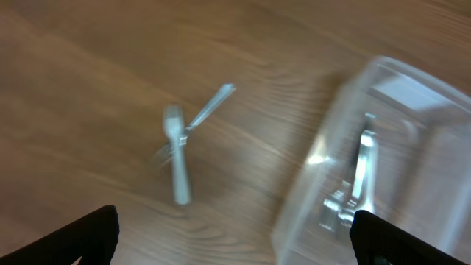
[INFO] the container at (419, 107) sideways correction (centimetres; use signs: + is right): 29.0
[INFO] the container forward separation from the fingertips along the gripper's axis (centimetres): 28.4
